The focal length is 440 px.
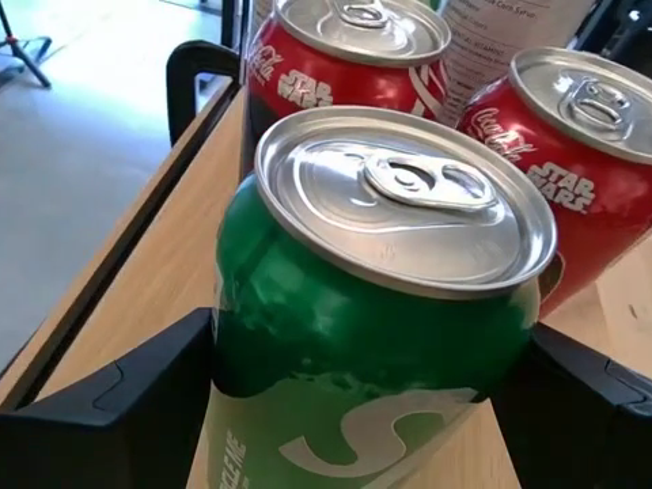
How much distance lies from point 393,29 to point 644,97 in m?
0.075

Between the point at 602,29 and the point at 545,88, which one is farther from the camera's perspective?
the point at 602,29

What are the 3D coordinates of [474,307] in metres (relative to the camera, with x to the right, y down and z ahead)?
(0.024, 0.010, 0.072)

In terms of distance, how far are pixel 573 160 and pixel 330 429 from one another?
0.295ft

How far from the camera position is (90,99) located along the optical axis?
1.712 metres

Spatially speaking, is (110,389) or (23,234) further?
(23,234)

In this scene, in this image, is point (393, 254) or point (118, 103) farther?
point (118, 103)

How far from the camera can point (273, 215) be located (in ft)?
0.232

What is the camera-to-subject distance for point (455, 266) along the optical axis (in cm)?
7.2

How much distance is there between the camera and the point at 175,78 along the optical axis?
1.242 ft

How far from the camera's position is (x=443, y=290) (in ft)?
0.219

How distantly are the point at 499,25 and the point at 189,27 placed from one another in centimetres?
245.9

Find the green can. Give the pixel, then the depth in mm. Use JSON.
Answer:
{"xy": [378, 326], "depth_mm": 68}

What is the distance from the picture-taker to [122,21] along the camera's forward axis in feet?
7.149

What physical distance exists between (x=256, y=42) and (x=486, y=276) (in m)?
0.102

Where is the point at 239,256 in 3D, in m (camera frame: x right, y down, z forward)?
(-0.015, 0.002, 0.075)

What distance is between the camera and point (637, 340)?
30.1 cm

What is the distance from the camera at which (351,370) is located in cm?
6.9
